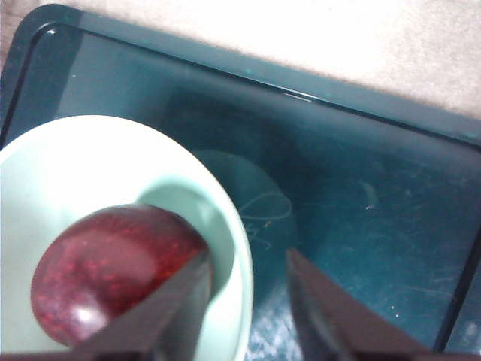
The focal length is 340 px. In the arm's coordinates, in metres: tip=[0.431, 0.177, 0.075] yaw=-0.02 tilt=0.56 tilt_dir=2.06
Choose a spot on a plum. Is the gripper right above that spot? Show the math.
Plum: at (113, 271)
Spot straight below the gripper: (249, 260)
Error right in the image ≈ -0.037 m
Error up in the image ≈ -0.002 m
Image right, in the arm's axes = (cos(yaw), sin(yaw)) = (cos(-0.02), sin(-0.02)) = (1.000, -0.020)
Image up, in the arm's axes = (-sin(yaw), cos(yaw)) = (0.020, 1.000)
Move = error right * image right + error up * image up = -0.037 * (1.000, -0.020) + (-0.002) * (0.020, 1.000) = (-0.037, -0.001) m
Target = tip + move = (0.431, 0.177) + (-0.037, -0.001) = (0.394, 0.176) m
Length of the move = sqrt((-0.037)^2 + (-0.001)^2) = 0.037 m
Lined up (within 0.02 m)? 0.037 >= 0.02, so no
